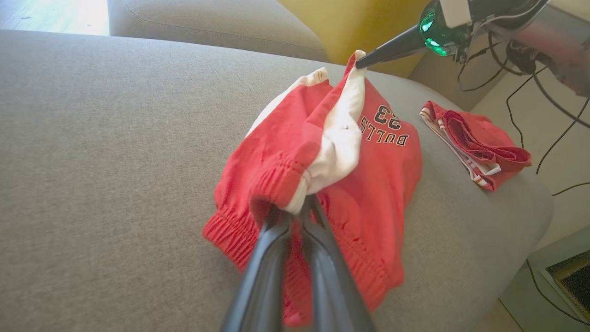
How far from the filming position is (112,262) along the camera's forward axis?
0.396 feet

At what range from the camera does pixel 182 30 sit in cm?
46.9

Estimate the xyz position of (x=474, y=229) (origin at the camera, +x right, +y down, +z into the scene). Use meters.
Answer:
(0.218, 0.065, 0.267)

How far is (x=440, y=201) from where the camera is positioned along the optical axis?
0.877 ft

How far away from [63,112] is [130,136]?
0.057 metres

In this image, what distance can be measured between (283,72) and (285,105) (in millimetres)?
143

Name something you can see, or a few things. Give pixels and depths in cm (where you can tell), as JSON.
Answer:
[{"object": "yellow cushion", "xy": [359, 23], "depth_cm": 65.3}, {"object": "garment", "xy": [331, 156]}]

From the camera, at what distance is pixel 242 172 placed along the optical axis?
16.1 centimetres

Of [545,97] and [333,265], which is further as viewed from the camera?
[545,97]

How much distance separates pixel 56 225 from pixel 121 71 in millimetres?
176

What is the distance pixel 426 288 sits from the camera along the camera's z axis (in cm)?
19.4

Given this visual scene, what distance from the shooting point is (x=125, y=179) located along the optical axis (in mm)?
151

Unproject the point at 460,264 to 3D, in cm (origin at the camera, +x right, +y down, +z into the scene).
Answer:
(17.3, 9.2, 22.9)

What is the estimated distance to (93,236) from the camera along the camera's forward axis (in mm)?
124

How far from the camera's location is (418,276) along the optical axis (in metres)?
0.197

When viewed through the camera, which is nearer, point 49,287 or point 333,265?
point 333,265

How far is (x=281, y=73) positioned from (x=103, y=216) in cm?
28.9

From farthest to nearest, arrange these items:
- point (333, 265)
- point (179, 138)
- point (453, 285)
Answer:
1. point (453, 285)
2. point (179, 138)
3. point (333, 265)
